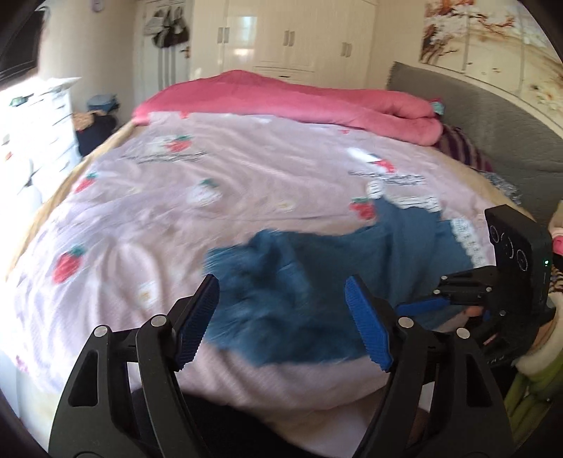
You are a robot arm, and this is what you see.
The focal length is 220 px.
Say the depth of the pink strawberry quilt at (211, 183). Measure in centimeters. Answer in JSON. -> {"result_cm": 39}
